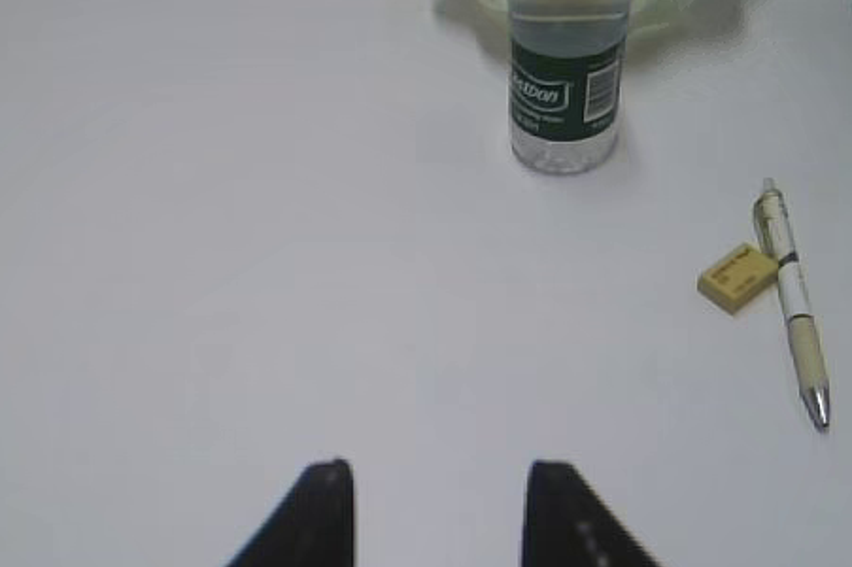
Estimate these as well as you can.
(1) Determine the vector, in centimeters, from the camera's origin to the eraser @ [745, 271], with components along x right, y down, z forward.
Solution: 15.4, -0.5, 43.6
